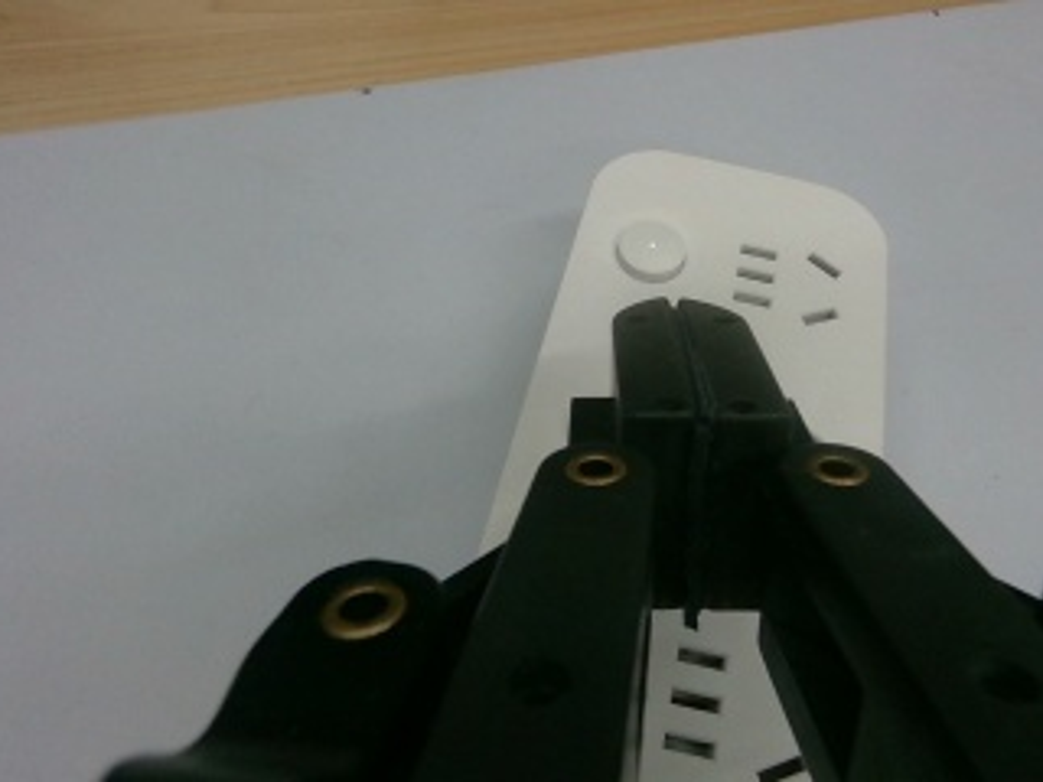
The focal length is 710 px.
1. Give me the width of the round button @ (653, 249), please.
Maybe 14 millimeters.
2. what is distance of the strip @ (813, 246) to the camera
It's about 154 millimeters away.
